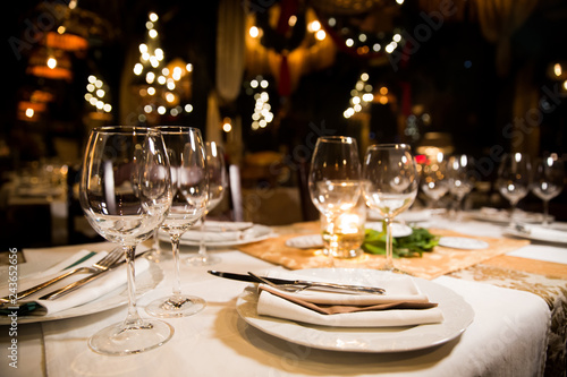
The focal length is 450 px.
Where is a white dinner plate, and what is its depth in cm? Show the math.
Location: (365, 334)
Edge pixels: (240, 316), (472, 320)
Size in the image = sqrt((472 - 240)^2 + (320 - 316)^2) = 232 px
Real size ≈ 22.6 cm
Distance from the camera = focal length * real size / size in the image = 450 * 22.6 / 232 = 43.8 cm
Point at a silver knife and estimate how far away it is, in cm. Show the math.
Location: (302, 283)
Edge pixels: (209, 272), (383, 292)
Size in the image = sqrt((383 - 209)^2 + (292 - 272)^2) = 175 px
Real size ≈ 20.3 cm
Distance from the camera = focal length * real size / size in the image = 450 * 20.3 / 175 = 52.2 cm
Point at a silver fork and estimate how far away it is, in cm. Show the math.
Location: (321, 286)
Edge pixels: (248, 274), (384, 292)
Size in the image = sqrt((384 - 248)^2 + (292 - 274)^2) = 137 px
Real size ≈ 16.2 cm
Distance from the camera = focal length * real size / size in the image = 450 * 16.2 / 137 = 53.2 cm
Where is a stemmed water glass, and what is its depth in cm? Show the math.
Location: (127, 216)
Edge pixels: (123, 128), (132, 352)
Size in the image = sqrt((132 - 123)^2 + (352 - 128)^2) = 224 px
Real size ≈ 23.8 cm
Distance from the camera = focal length * real size / size in the image = 450 * 23.8 / 224 = 47.8 cm
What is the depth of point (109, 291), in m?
0.549
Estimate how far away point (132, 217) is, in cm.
48.2
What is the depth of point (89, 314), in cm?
51.0
